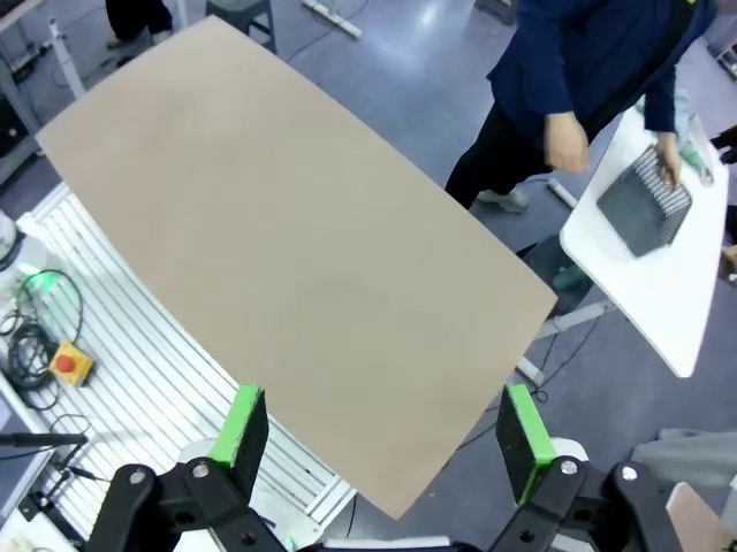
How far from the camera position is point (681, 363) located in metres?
0.943

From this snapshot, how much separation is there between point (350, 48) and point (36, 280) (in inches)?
83.66

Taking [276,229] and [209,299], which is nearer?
[209,299]

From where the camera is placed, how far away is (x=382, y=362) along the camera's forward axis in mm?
768

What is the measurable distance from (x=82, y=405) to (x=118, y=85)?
2.530ft

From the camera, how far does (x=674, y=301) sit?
39.39 inches

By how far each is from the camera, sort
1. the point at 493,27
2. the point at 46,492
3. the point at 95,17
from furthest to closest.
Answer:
1. the point at 493,27
2. the point at 95,17
3. the point at 46,492

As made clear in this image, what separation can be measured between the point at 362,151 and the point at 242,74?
0.369 m

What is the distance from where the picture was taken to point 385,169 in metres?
0.900

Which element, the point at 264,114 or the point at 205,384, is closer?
the point at 205,384

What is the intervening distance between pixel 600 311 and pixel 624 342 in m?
1.076

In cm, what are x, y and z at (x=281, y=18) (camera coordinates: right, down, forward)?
(-55.4, -166.3, 219.7)

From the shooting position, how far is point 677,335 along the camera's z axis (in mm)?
969

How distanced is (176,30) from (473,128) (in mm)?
1927

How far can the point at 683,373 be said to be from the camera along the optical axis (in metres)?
0.936

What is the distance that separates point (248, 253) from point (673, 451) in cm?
193.0

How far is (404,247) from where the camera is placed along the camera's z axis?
0.850m

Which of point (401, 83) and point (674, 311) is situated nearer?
point (674, 311)

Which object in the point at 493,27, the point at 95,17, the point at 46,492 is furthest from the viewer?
the point at 493,27

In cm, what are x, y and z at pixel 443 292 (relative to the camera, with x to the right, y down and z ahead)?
(14.9, 1.5, 83.7)

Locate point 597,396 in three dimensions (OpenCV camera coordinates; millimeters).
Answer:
(1138, 557, 1838)

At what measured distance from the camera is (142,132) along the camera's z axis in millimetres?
804

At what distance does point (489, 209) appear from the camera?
2.027 metres
